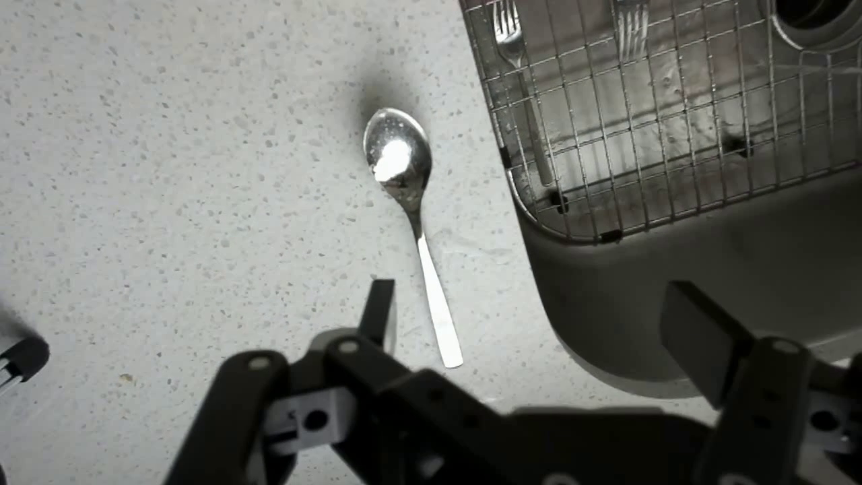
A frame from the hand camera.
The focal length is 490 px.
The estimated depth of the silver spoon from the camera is 0.243 m.
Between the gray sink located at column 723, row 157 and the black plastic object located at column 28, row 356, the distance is 0.579 m.
